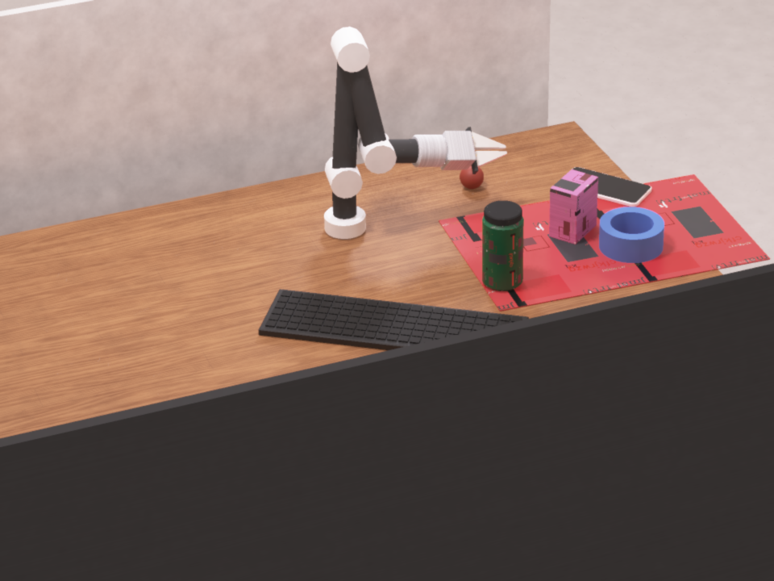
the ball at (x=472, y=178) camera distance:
4.17 metres
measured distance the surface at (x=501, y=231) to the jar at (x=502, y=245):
0.03 metres
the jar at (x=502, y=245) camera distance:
3.84 metres
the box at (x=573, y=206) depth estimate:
3.98 metres
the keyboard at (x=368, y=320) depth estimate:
3.80 metres
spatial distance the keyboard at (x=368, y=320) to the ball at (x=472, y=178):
0.49 metres
